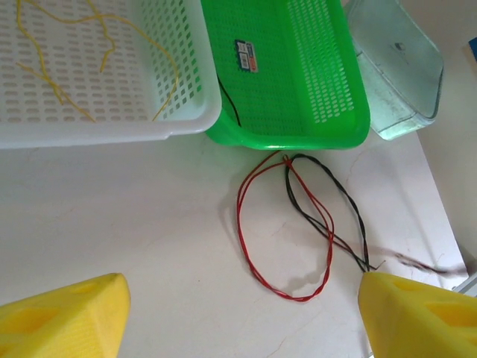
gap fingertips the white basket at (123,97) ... 31.8 cm.
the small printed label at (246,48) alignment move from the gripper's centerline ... Right 0.7 cm, up 5.6 cm.
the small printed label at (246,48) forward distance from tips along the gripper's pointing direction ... 44.3 cm.
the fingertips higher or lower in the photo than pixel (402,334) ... Higher.
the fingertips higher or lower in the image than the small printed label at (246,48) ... Lower.
